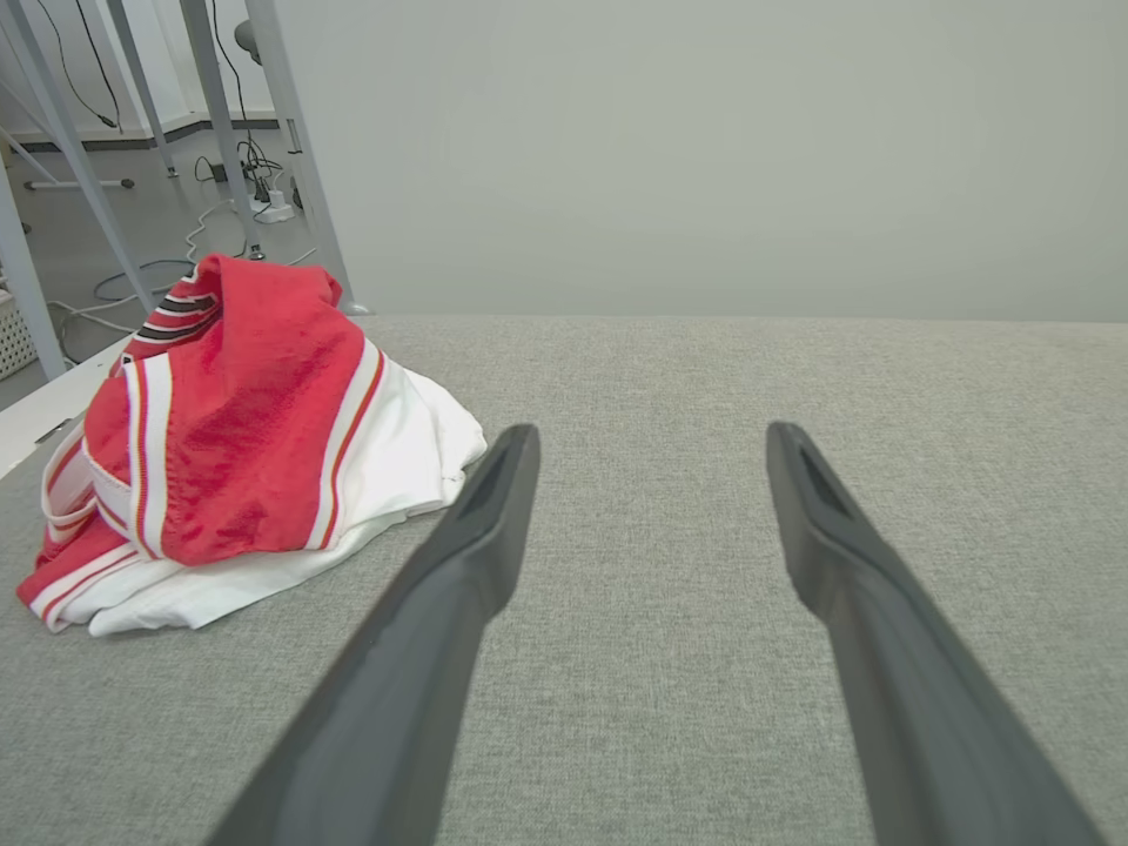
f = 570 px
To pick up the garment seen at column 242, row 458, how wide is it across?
16.0 cm

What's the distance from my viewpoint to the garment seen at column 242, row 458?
22.7 cm

